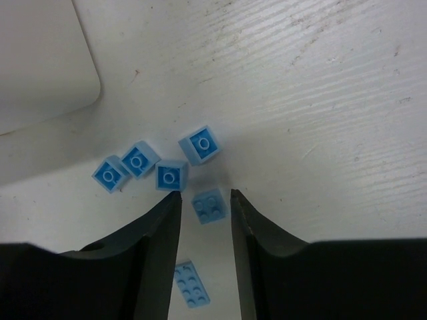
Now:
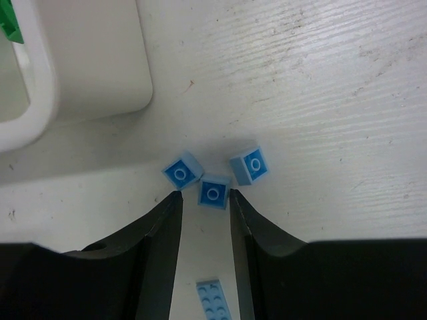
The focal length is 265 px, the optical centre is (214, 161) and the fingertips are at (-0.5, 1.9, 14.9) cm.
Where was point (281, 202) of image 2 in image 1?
[234, 177]
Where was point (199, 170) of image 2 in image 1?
[154, 156]
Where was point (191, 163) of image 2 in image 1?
[146, 150]
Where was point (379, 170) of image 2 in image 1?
[326, 136]
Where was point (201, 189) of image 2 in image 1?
[157, 174]
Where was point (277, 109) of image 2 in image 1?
[222, 87]
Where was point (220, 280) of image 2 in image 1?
[192, 261]
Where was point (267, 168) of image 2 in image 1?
[217, 146]
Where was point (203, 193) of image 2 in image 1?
[159, 178]
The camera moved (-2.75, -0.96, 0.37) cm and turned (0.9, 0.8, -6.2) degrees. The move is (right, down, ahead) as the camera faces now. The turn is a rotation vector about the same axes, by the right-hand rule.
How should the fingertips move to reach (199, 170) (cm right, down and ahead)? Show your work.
In image 1: (154, 156)
Lens distortion: small
Without the rotation = (154, 156) rotated by (-0.9, -0.8, 6.2) degrees = (151, 153)
Shift in x = 151 − 199 = -48 px
Pixels from centre = 151 − 214 = -63 px
Depth = (focal length × move right − pixels from centre × move ahead) ÷ shift = (265 × (-2.75) − (-63) × 0.37) ÷ (-48) = (-728.75 − (-23.31)) ÷ (-48) = -705.44 ÷ (-48) = 14.7 cm
Right of the camera = (x − centre x) × depth ÷ focal length = (199 − 214) × 14.7 ÷ 265 = -0.8 cm
Down from the camera = (y − centre y) × depth ÷ focal length = (170 − 161) × 14.7 ÷ 265 = 0.5 cm
Offset = (right, down, depth) − fingertips = (-0.8, 0.5, 14.7) − (-0.5, 1.9, 14.9) = (-0.3, -1.4, -0.2) cm
Between the fingers? maybe
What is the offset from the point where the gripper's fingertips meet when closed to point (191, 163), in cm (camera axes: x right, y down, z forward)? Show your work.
In image 1: (146, 150)
Lens distortion: small
Without the rotation = (146, 150) rotated by (-0.9, -0.8, 6.2) degrees = (143, 147)
Shift in x = 143 − 191 = -48 px
Pixels from centre = 143 − 214 = -71 px
Depth = (focal length × move right − pixels from centre × move ahead) ÷ shift = (265 × (-2.75) − (-71) × 0.37) ÷ (-48) = (-728.75 − (-26.27)) ÷ (-48) = -702.48 ÷ (-48) = 14.6 cm
Right of the camera = (x − centre x) × depth ÷ focal length = (191 − 214) × 14.6 ÷ 265 = -1.3 cm
Down from the camera = (y − centre y) × depth ÷ focal length = (163 − 161) × 14.6 ÷ 265 = 0.1 cm
Offset = (right, down, depth) − fingertips = (-1.3, 0.1, 14.6) − (-0.5, 1.9, 14.9) = (-0.8, -1.8, -0.3) cm
Between the fingers? maybe
